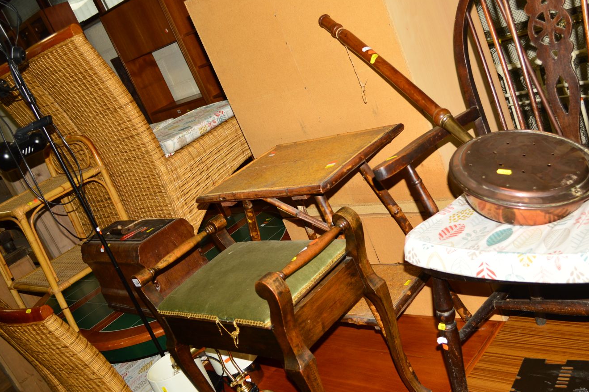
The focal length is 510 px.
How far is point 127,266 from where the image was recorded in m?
2.00

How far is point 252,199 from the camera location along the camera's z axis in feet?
5.01

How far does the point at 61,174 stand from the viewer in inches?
107

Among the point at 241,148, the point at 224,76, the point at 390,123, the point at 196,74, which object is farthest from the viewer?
the point at 196,74

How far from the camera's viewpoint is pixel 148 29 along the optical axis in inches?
165

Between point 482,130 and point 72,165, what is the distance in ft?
6.47

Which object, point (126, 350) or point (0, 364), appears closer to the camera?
point (126, 350)

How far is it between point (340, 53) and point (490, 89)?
498 mm

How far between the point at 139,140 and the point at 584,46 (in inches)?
73.3

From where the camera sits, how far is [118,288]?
2.29 m

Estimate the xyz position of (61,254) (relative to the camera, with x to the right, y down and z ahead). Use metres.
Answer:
(-1.38, 0.35, 3.17)

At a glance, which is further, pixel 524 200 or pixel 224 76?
pixel 224 76

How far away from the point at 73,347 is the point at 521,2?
224 centimetres

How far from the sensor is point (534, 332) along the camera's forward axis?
1558 millimetres

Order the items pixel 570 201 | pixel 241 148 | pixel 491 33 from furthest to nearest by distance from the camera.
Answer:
pixel 241 148
pixel 491 33
pixel 570 201

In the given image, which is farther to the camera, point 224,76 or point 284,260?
point 224,76

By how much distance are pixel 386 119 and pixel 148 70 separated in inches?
141

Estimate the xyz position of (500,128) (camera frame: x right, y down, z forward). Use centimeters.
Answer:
(61, -20, 146)

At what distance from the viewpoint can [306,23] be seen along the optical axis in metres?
1.66

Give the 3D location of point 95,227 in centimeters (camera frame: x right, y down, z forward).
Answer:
(-69, 11, 186)

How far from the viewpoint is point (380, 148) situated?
154 cm

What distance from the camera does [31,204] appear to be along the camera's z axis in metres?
2.31

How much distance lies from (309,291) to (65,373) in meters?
1.29
